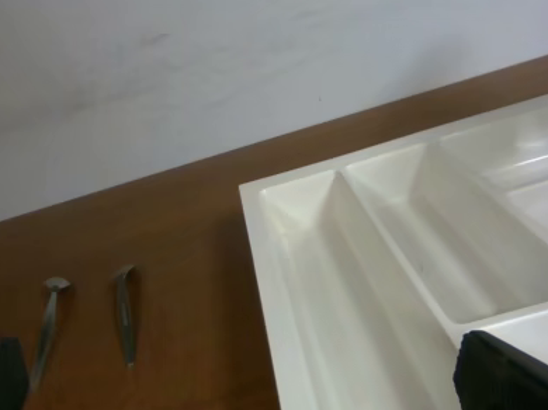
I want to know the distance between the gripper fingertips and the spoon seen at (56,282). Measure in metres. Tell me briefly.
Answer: About 0.406m.
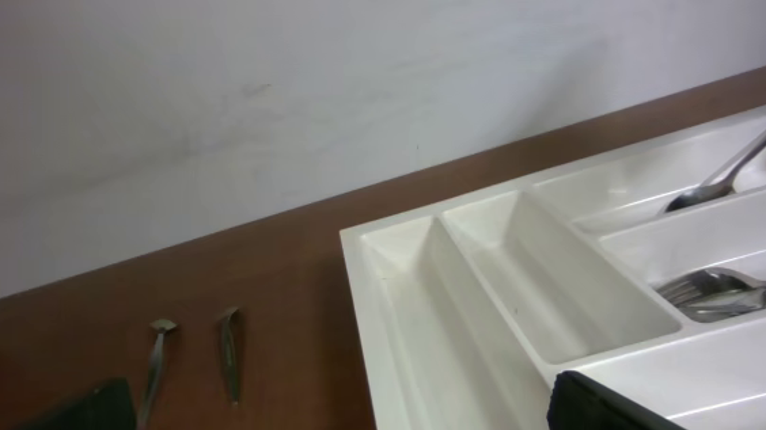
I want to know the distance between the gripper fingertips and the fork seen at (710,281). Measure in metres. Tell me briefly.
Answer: About 0.323m.
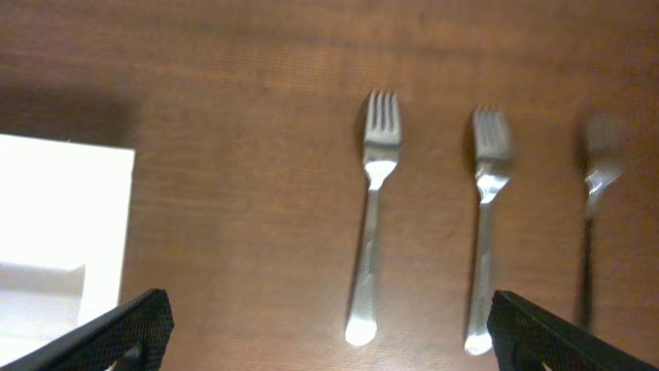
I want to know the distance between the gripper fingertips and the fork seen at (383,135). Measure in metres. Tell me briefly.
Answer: About 0.176m.
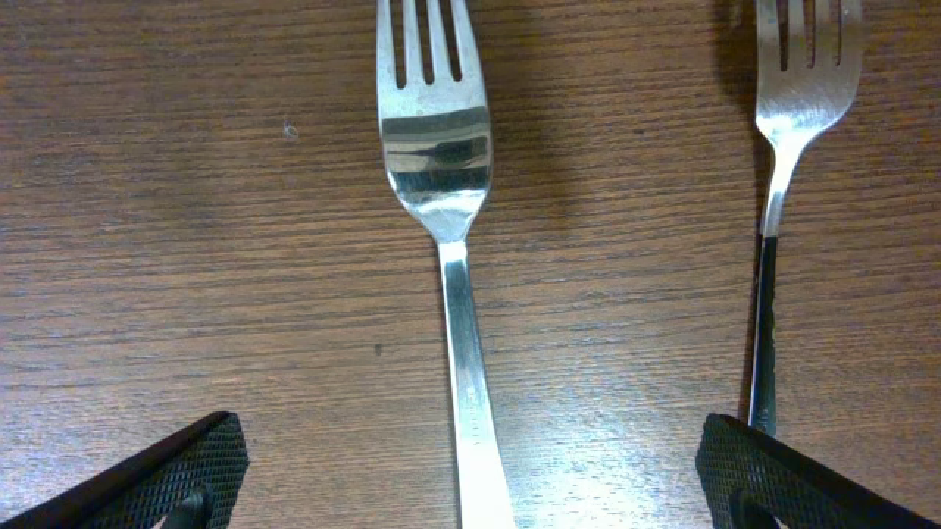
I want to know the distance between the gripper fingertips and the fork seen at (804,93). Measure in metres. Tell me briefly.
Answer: About 0.117m.
